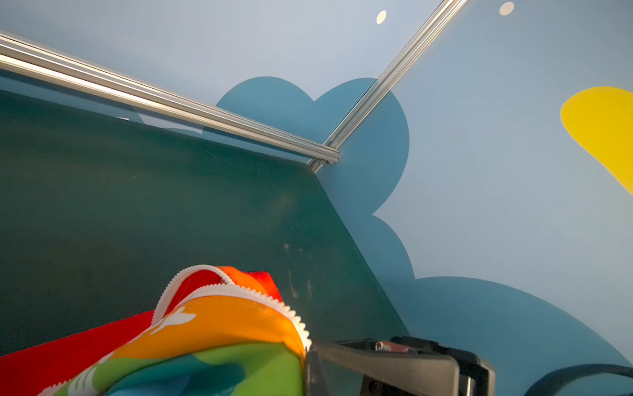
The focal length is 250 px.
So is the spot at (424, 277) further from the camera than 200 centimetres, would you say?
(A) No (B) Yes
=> (A) No
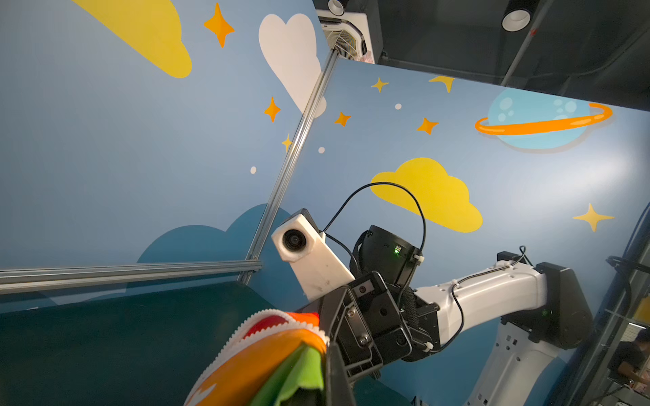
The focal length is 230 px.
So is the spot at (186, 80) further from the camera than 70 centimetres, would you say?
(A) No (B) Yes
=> (A) No
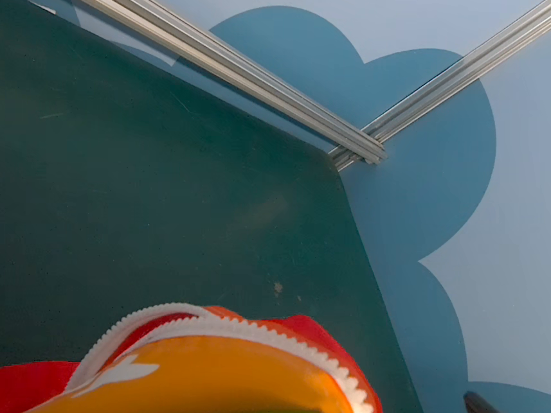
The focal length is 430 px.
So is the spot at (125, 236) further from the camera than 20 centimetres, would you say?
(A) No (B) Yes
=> (B) Yes
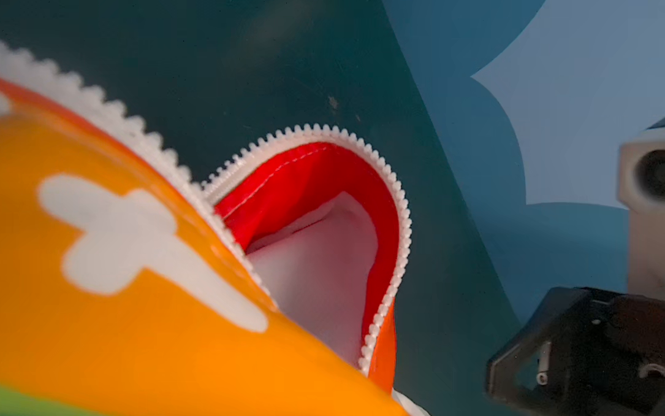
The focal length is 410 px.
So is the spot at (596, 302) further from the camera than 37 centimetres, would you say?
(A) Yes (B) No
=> (B) No
